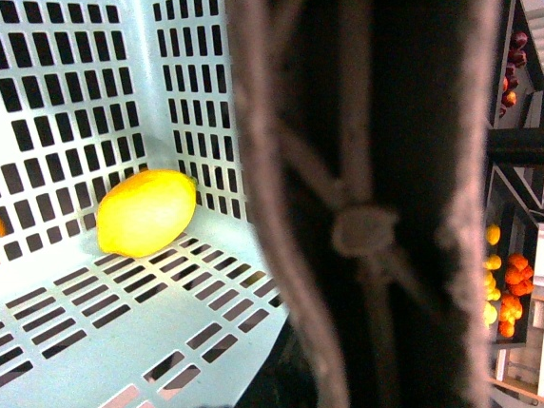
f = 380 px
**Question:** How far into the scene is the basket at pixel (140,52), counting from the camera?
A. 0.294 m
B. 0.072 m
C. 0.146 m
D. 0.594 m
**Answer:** A

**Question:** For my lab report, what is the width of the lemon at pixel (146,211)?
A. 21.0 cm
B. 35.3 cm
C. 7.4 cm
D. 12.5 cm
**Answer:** C

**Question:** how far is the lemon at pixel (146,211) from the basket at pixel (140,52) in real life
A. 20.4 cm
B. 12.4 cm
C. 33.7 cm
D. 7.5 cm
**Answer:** B

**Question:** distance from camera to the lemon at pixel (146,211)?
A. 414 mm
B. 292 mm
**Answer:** B

